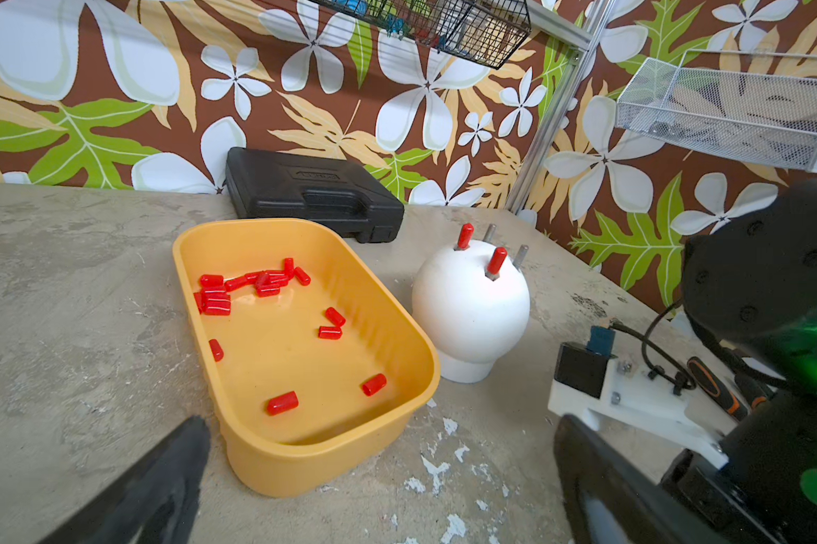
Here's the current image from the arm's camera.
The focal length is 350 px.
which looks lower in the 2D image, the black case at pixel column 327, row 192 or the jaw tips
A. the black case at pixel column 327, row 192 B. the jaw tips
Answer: B.
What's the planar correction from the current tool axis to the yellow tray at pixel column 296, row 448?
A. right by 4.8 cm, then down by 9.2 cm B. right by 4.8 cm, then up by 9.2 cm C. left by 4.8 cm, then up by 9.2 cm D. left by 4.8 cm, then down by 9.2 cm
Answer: D.
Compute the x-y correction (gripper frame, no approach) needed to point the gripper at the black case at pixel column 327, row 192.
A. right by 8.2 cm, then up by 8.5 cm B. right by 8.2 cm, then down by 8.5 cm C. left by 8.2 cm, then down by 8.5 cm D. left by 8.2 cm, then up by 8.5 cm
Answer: C.
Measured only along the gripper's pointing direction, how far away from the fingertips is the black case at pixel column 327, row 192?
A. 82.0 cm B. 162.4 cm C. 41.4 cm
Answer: C.
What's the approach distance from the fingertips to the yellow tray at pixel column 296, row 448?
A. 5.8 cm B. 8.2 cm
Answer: A.
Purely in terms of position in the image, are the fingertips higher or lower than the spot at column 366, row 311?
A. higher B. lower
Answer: B.
